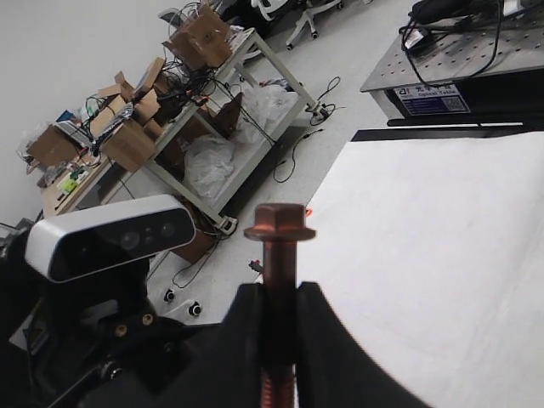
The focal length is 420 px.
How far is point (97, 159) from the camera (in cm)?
271.0
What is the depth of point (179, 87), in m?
2.487
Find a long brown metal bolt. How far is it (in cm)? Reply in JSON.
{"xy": [280, 223], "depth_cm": 10.5}
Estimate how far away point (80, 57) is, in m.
3.713
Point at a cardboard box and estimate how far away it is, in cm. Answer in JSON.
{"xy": [52, 148], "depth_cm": 341.0}
